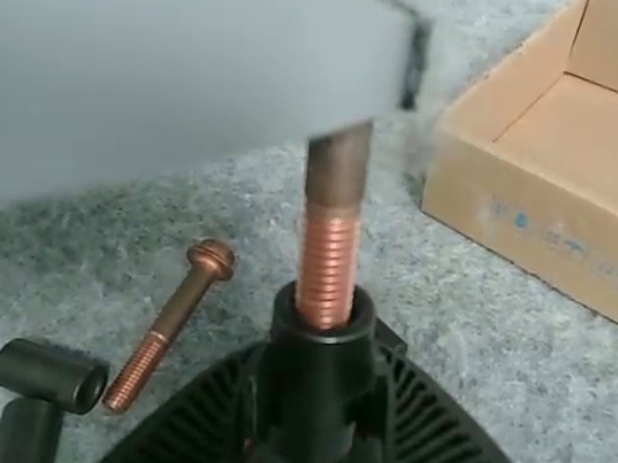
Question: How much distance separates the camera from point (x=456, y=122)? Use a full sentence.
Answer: Looking through the camera, point (x=456, y=122) is about 0.255 m away.

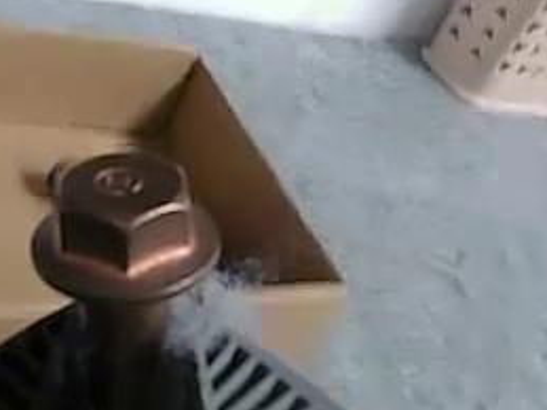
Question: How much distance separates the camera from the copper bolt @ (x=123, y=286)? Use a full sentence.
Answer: Looking through the camera, the copper bolt @ (x=123, y=286) is about 0.105 m away.

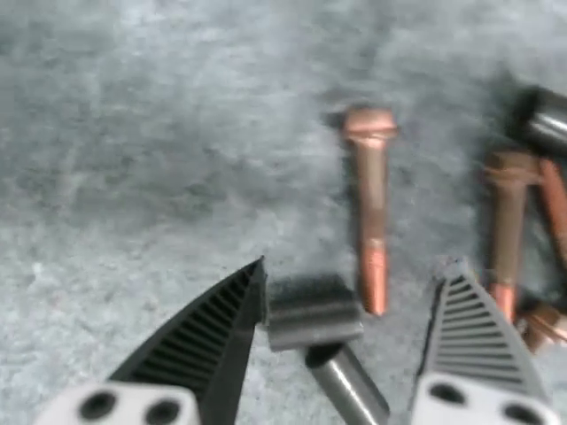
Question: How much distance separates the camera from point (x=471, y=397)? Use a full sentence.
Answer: Looking through the camera, point (x=471, y=397) is about 0.075 m away.

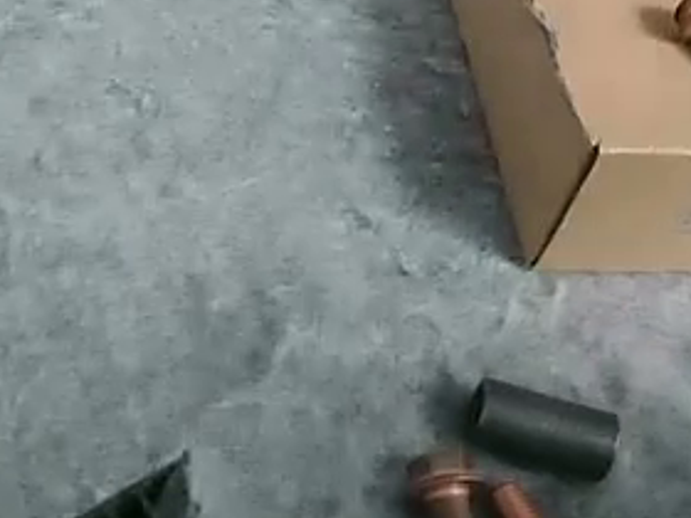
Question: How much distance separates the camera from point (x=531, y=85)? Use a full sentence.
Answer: Looking through the camera, point (x=531, y=85) is about 0.314 m away.

